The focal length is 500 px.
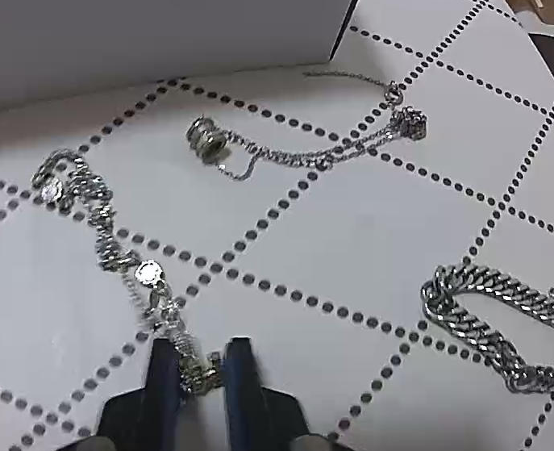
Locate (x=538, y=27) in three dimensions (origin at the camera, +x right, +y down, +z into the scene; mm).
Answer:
(403, -289, 627)

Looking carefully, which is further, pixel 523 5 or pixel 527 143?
pixel 523 5

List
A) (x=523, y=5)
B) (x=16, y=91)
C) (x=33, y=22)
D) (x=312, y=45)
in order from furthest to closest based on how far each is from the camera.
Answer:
(x=523, y=5), (x=312, y=45), (x=16, y=91), (x=33, y=22)

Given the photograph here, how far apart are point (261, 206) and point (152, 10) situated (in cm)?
6.8

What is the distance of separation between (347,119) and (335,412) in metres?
0.099

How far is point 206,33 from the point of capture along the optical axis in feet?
0.490

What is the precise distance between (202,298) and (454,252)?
85mm

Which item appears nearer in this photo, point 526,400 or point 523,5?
point 526,400

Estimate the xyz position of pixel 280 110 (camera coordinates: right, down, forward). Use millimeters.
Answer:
(2, -40, 169)

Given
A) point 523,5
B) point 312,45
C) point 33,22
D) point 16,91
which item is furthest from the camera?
point 523,5

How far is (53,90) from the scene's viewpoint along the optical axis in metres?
0.151

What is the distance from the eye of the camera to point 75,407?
120 millimetres

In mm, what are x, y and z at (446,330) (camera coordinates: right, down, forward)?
(55, 33, 149)

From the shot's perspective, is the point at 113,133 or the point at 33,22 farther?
the point at 113,133

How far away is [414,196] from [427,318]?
4.2 cm

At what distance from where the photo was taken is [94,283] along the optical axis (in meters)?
0.134

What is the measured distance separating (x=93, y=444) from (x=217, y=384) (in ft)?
0.182

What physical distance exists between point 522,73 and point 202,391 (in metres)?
0.196

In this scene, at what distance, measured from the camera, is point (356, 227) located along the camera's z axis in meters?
0.157

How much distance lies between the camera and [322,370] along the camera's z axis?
5.40 inches

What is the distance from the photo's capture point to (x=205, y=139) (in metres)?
0.155

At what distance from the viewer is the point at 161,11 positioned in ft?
0.442

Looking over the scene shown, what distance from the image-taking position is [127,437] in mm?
83
